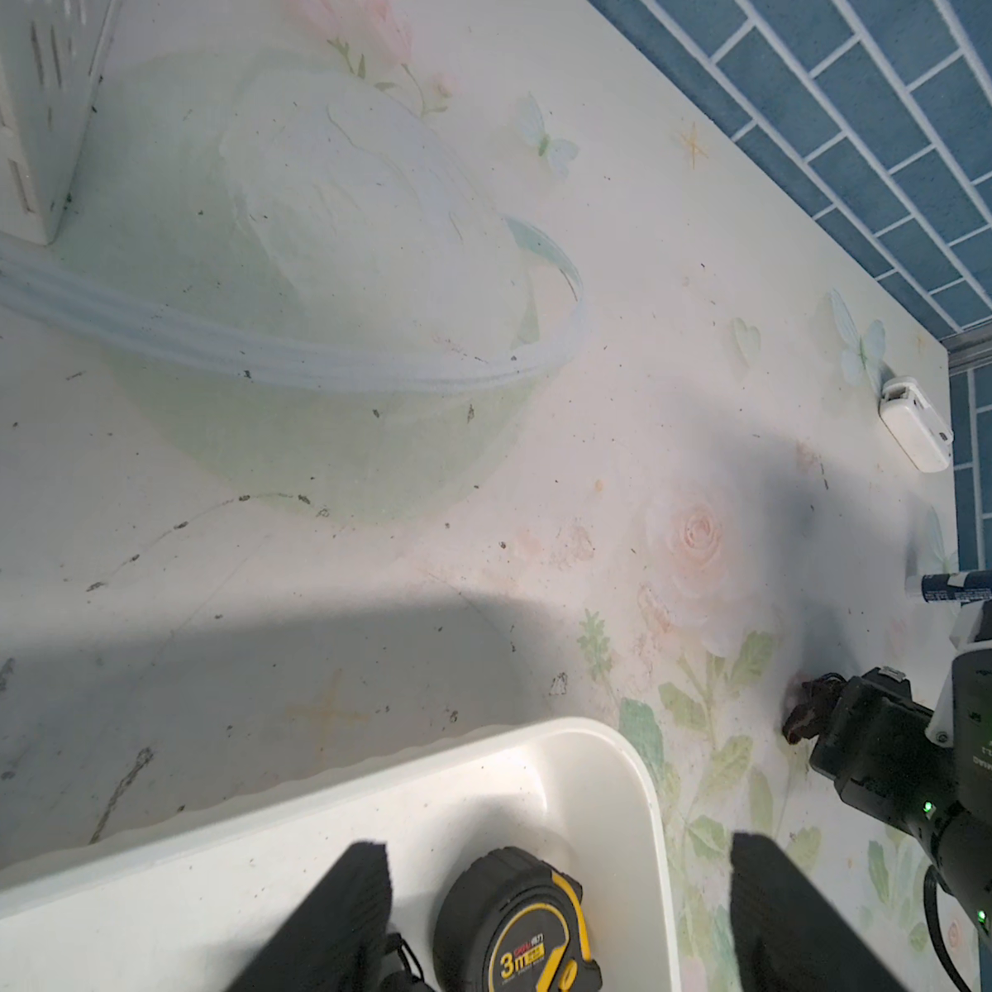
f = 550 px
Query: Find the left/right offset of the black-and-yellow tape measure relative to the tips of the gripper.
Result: 1.7 centimeters to the left.
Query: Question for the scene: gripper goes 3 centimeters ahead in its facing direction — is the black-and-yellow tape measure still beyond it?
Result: Yep.
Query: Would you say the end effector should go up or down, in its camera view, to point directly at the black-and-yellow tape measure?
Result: Down.
